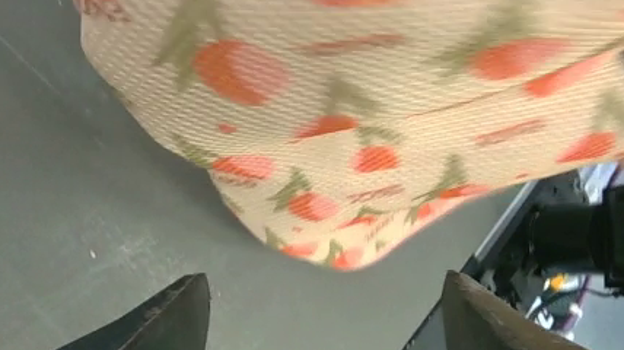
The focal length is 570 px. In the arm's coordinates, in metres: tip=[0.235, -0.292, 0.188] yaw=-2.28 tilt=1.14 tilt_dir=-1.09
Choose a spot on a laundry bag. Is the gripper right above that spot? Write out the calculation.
Laundry bag: at (378, 45)
Going straight down, the gripper lands at: (111, 290)
Gap right in the picture ≈ 0.004 m
Gap up in the picture ≈ 0.061 m
Picture right, in the arm's axes = (cos(yaw), sin(yaw)) = (cos(-2.28), sin(-2.28)) = (-0.651, -0.759)
Picture up, in the arm's axes = (-sin(yaw), cos(yaw)) = (0.759, -0.651)
Move = gap right × picture right + gap up × picture up = 0.004 × (-0.651, -0.759) + 0.061 × (0.759, -0.651) = (0.044, -0.043) m
New position = tip + move = (0.235, -0.292) + (0.044, -0.043) = (0.279, -0.335) m
Distance to move = √(0.044² + (-0.043)²) = 0.062 m
Lined up (within 0.02 m)? 0.062 ≥ 0.02, so no
